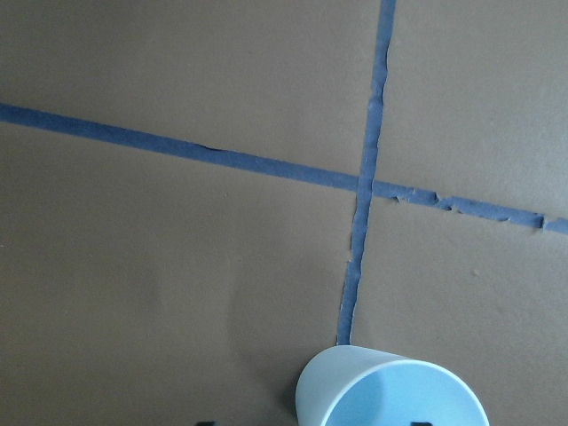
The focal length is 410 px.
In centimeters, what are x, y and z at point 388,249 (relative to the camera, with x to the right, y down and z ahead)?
(6.6, 2.2, 26.3)

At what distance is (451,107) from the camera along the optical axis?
0.921 feet

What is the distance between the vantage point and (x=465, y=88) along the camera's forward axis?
28.4 centimetres

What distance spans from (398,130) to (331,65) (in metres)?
0.061

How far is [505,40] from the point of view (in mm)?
293

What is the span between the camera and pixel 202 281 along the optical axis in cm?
24.1

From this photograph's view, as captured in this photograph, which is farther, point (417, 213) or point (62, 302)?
point (417, 213)

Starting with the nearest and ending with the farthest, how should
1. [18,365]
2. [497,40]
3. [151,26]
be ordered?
[18,365], [151,26], [497,40]

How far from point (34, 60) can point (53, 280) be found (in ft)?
0.417

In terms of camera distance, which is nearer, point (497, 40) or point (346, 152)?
point (346, 152)

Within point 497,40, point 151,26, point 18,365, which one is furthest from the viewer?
point 497,40

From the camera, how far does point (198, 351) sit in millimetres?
237

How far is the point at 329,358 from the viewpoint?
222 mm

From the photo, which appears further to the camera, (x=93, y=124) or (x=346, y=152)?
(x=346, y=152)

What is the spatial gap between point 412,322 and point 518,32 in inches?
8.71

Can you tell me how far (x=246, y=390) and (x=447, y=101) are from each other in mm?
227

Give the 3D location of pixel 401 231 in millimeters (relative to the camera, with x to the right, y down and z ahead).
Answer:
(75, 10, 266)

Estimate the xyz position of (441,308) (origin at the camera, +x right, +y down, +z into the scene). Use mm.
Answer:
(101, 60, 265)

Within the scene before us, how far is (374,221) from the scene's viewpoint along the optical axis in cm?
26.3

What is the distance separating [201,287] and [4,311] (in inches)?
4.12

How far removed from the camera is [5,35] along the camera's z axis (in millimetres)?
236

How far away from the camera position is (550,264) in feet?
0.925

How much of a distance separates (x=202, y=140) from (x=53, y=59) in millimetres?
97
